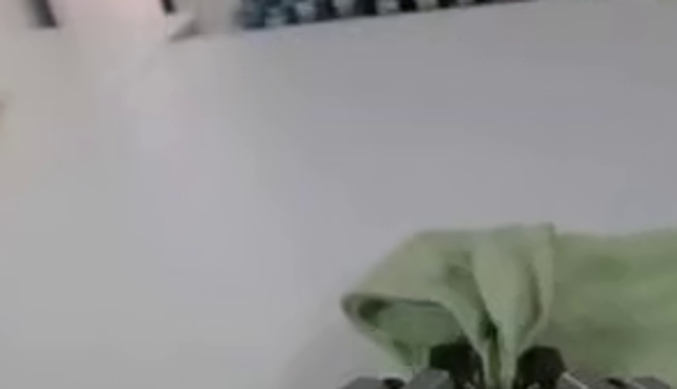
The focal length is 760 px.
Q: How far off is point 576,5 from whoever took this picture? Round it.
A: 0.54 meters
Q: At what distance from the camera does point 270,355 appear? Round it.
A: 0.28 meters
Q: Is point 137,51 out past 0.3 meters from the camera? (yes/no)
A: yes
Q: So how far is point 263,367 from point 348,77? Round it.
A: 0.27 meters
Q: the depth at point 263,367? Round it.
A: 0.28 meters
Q: Camera-wise, point 100,235 or point 348,77, which is closer?
A: point 100,235
